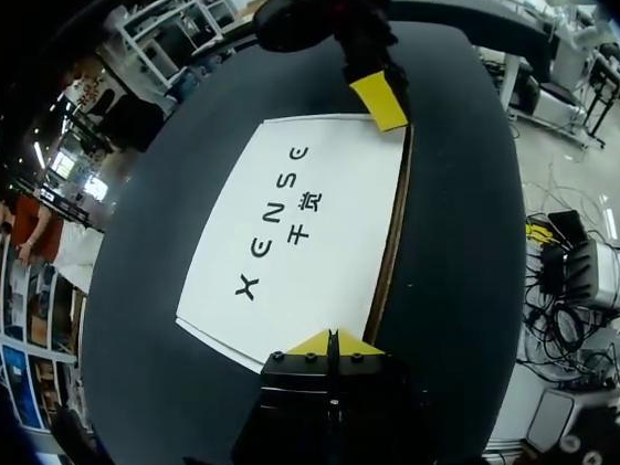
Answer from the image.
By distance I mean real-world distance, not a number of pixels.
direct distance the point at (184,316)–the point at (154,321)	6.9 cm
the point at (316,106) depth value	27.0 cm
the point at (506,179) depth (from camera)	14.9 cm
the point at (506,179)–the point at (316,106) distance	23.4 cm
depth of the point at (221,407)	15.6 cm
